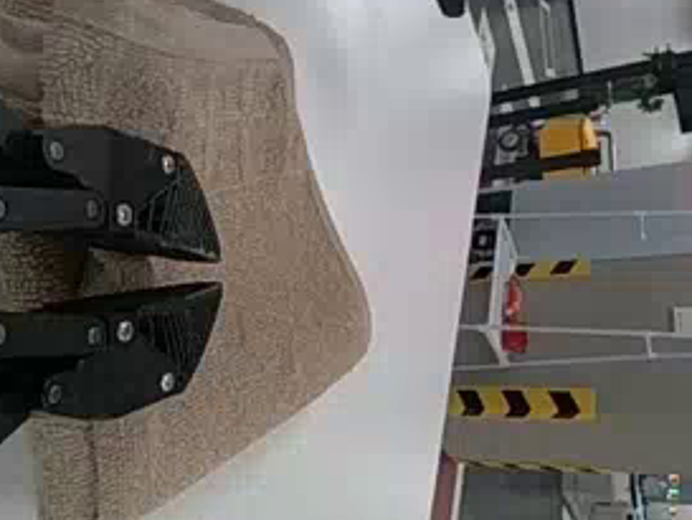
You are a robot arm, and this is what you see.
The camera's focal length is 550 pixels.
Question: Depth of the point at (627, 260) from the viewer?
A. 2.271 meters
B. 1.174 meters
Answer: A.

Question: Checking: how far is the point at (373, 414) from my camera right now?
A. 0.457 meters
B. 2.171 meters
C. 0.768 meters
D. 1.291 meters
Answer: A.

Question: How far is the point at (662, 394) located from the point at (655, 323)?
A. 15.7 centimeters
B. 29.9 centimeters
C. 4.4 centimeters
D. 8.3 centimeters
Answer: B.

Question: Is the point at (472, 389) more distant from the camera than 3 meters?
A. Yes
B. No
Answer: B.

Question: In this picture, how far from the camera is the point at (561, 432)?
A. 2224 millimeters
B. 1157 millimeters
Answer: A.

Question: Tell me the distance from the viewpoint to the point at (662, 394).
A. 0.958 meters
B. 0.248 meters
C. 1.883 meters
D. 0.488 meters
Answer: C.

